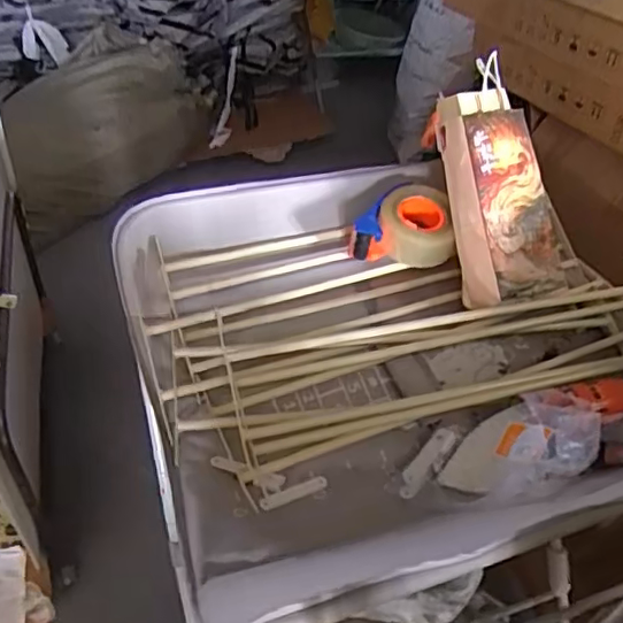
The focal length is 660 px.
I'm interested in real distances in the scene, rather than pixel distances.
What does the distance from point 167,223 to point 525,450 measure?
24.55 inches

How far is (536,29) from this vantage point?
133.8cm

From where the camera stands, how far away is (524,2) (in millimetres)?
1384

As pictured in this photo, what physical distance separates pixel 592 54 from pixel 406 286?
62.4 centimetres

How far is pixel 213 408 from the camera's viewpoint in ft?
3.066

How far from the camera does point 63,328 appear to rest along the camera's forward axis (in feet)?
7.140

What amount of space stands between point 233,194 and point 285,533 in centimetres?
53.1

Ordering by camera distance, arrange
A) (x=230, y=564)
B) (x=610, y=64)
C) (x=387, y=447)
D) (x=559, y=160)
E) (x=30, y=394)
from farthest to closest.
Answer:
(x=30, y=394)
(x=559, y=160)
(x=610, y=64)
(x=387, y=447)
(x=230, y=564)

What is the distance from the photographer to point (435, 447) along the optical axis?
0.876 metres

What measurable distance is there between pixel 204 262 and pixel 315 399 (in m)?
0.282

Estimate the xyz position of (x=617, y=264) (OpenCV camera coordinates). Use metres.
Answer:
(0.665, -0.101, 1.424)

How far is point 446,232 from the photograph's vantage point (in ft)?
3.397

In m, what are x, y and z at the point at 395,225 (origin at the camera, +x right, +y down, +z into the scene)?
(0.134, -0.136, 1.038)

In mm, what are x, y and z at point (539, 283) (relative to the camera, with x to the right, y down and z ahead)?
(345, -43, 992)

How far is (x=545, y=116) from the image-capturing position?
58.34 inches

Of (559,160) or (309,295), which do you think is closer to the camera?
(309,295)

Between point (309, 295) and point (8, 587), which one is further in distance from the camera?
point (309, 295)

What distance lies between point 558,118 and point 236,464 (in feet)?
3.461

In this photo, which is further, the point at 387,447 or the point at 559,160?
the point at 559,160

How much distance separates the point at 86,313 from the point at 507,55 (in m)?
1.505

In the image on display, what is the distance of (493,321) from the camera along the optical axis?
1.016 m

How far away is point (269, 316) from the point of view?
1018 millimetres

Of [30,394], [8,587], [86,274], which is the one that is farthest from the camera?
[86,274]
